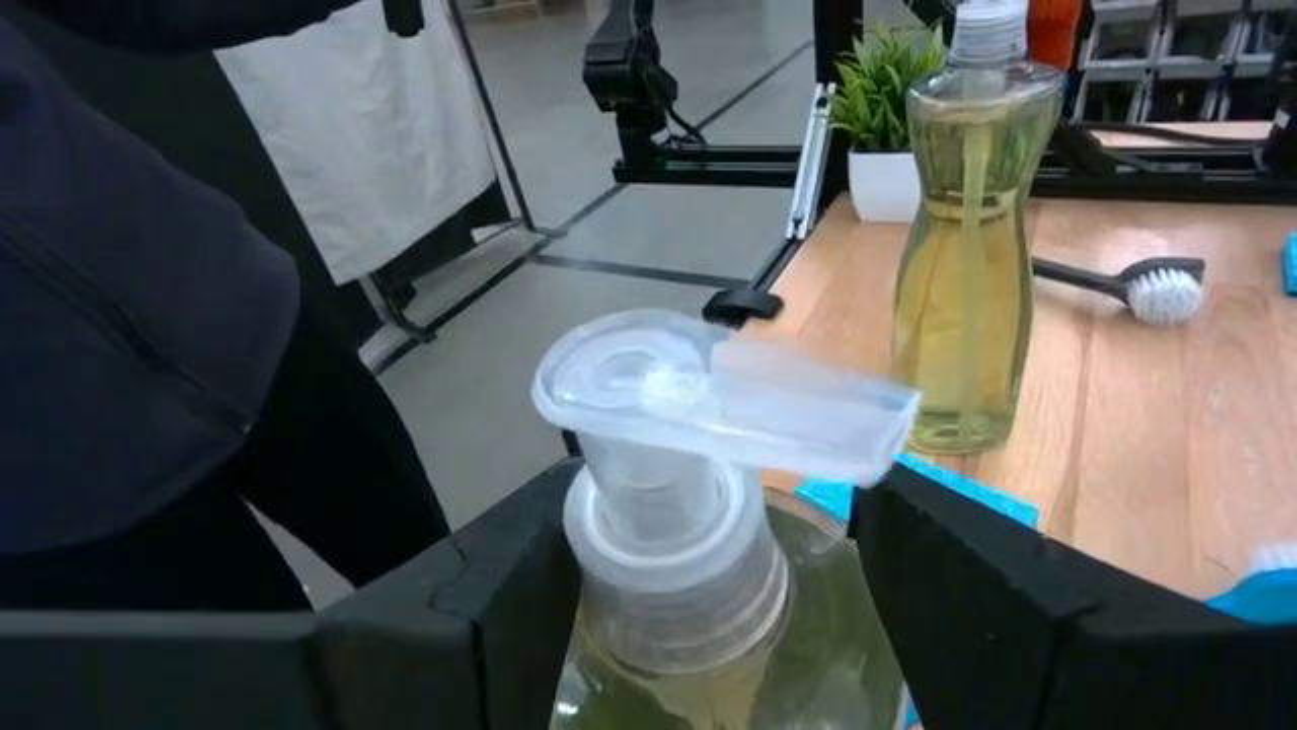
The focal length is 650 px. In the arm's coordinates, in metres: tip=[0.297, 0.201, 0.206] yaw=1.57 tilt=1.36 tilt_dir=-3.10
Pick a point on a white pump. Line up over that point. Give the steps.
White pump: at (696, 406)
Spot straight below the gripper: (714, 476)
Gap right in the picture ≈ 0.000 m
Gap up in the picture ≈ -0.008 m, after correcting for the viewing angle (in raw pixels, the point is above the landing spot)
Picture right, in the arm's axes = (cos(yaw), sin(yaw)) = (cos(1.57), sin(1.57)) = (0.001, 1.000)
Picture up, in the arm's axes = (-sin(yaw), cos(yaw)) = (-1.000, 0.001)
Move = gap right × picture right + gap up × picture up = 0.000 × (0.001, 1.000) + (-0.008) × (-1.000, 0.001) = (0.008, 0.000) m
Goal = tip + move = (0.297, 0.201) + (0.008, 0.000) = (0.305, 0.201) m
Distance to move = √(0.008² + 0.000²) = 0.008 m
Lined up already (within 0.02 m)? 0.008 < 0.02, so yes
